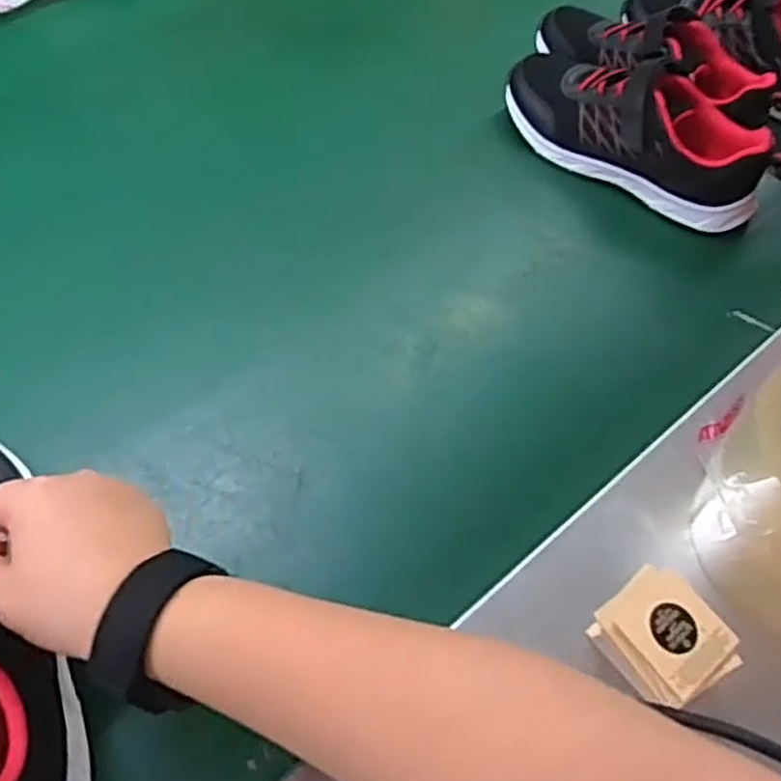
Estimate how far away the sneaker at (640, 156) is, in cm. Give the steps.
Edge pixels: (513, 68), (759, 186)
Actual span across the line of sight: about 22.8 cm
Apparent span = sqrt((759 - 513)^2 + (186 - 68)^2) = 273 px
Focal length: about 750 px
Distance from the camera = focal length * actual span / apparent span = 750 * 22.8 / 273 = 62.6 cm
